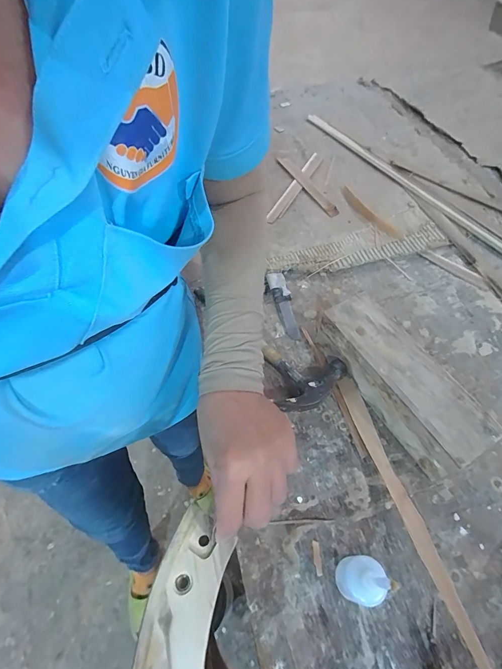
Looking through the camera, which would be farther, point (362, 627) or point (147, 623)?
point (362, 627)

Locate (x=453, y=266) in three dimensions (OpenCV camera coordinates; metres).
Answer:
(0.318, -0.107, 0.521)

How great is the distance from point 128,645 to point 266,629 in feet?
2.934

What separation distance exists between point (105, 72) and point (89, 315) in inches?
5.19

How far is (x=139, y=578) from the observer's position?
93.2cm

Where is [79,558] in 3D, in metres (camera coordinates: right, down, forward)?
(-0.518, 0.678, 1.019)

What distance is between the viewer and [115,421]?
0.311m

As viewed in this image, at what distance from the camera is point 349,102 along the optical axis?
2.683ft

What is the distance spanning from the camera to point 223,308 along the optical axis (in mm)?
319

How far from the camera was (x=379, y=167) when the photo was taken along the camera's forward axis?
2.162 feet

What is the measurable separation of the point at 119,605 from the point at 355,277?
1091 mm

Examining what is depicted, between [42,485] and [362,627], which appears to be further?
[42,485]

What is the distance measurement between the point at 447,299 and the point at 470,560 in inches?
12.90

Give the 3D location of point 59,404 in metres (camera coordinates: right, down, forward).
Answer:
(-0.155, 0.057, 0.275)

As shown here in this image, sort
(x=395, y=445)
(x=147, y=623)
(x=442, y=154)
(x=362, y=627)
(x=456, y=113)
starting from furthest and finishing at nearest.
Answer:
(x=456, y=113) → (x=442, y=154) → (x=395, y=445) → (x=362, y=627) → (x=147, y=623)

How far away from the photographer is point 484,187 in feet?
2.049

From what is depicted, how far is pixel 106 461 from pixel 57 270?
462 millimetres

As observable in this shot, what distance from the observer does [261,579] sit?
306mm

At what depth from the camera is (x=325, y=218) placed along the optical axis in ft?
1.909

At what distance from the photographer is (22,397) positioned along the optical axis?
26.0 centimetres

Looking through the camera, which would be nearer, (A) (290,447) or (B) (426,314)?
(A) (290,447)

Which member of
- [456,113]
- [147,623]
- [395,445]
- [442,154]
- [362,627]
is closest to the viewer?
[147,623]

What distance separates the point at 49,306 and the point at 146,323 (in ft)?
0.407
